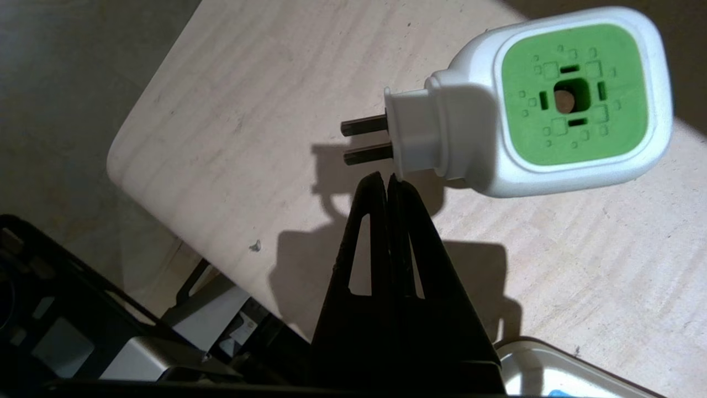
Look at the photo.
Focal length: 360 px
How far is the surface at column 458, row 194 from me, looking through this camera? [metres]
0.178 m.
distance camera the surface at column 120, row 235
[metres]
1.051 m.
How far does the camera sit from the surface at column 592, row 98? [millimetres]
85 mm.
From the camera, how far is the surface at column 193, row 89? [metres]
0.205 m.
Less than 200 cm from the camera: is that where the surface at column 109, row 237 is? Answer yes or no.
Yes.
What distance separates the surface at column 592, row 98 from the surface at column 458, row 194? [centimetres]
9.6 cm.
